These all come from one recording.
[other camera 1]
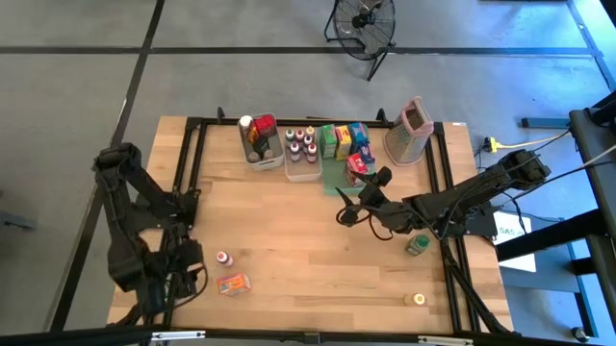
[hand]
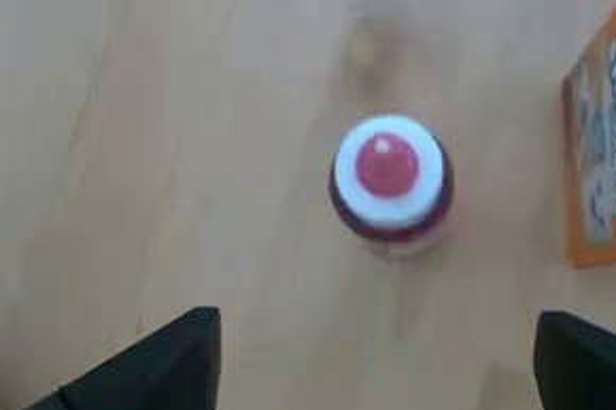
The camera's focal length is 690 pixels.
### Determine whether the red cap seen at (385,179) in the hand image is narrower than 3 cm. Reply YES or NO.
YES

